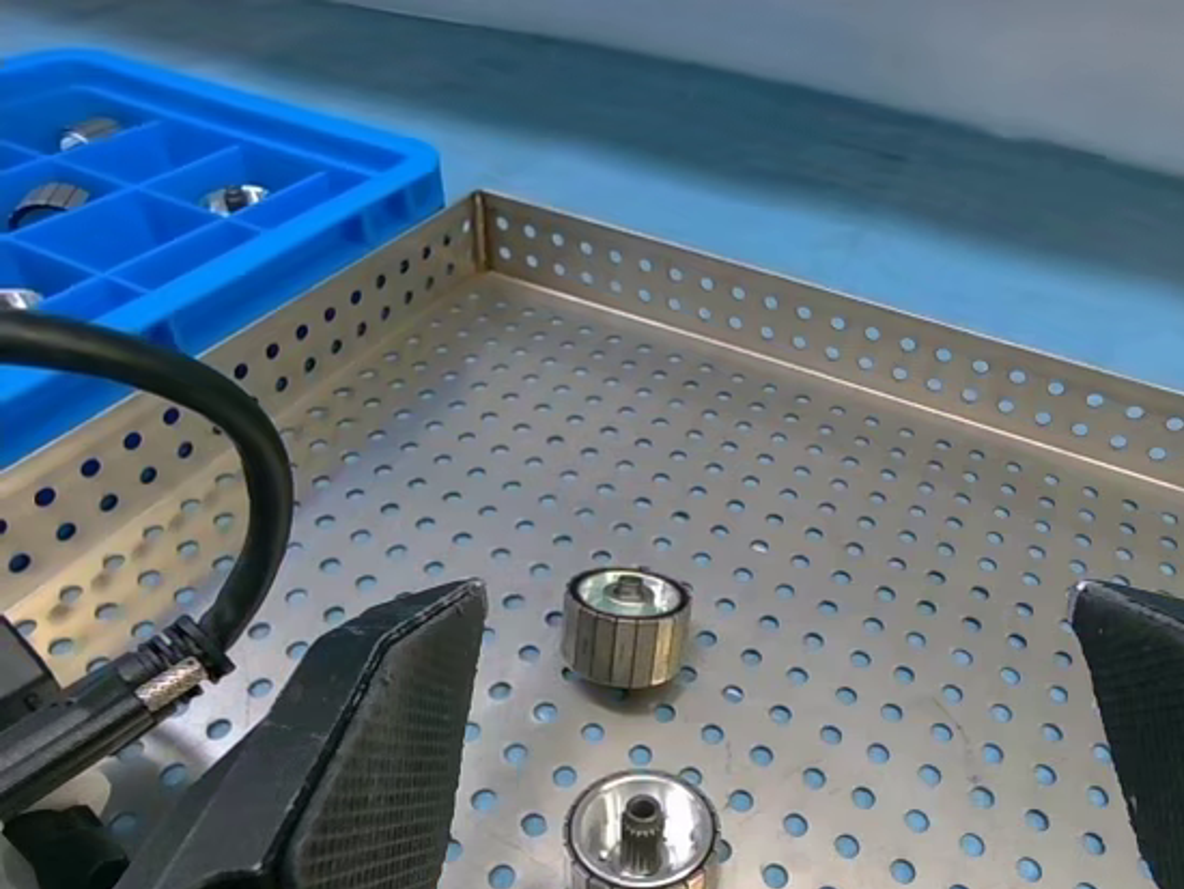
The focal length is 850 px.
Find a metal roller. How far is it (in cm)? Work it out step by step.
Location: (625, 614)
Endpoints: (565, 625), (688, 631)
Apparent size = sqrt((688 - 565)**2 + (631 - 625)**2) = 123 px
Physical size ~ 3.4 cm
Depth = focal length * physical size / apparent size = 850 * 3.4 / 123 = 23.5 cm
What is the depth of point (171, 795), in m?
0.213
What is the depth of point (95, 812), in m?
0.204
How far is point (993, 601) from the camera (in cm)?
28.0
